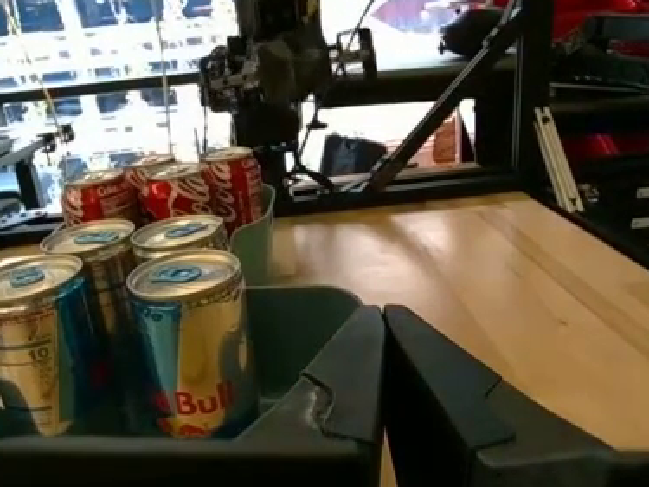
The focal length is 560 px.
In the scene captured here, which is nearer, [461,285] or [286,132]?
[461,285]

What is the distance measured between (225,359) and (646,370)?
30.9cm

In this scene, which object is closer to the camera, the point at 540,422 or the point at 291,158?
the point at 540,422

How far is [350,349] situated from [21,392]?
0.24 m

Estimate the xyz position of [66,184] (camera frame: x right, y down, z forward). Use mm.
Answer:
(-236, -54, 506)

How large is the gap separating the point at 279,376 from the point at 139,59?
341.2 cm

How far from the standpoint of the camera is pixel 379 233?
0.71 meters

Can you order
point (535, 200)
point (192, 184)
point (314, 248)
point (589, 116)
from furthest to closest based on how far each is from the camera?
point (589, 116) → point (535, 200) → point (314, 248) → point (192, 184)

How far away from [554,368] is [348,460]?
414mm

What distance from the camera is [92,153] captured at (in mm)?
3496

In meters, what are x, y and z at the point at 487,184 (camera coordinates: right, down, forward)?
(0.237, -0.086, 0.822)

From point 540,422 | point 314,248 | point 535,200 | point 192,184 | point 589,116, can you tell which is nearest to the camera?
point 540,422

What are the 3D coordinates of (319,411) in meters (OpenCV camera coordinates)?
(-0.001, 0.019, 0.065)

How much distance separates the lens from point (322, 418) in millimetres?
63

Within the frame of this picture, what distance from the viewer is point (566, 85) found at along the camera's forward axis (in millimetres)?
1080

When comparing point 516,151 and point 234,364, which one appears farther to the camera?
point 516,151

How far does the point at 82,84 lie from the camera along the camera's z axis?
328.5 cm

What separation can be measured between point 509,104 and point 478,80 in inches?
6.55

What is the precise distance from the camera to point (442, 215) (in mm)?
745

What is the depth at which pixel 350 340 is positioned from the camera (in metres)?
0.09

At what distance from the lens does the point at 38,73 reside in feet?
10.98

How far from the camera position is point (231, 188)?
55.4 cm

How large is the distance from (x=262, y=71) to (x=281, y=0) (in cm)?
8.3
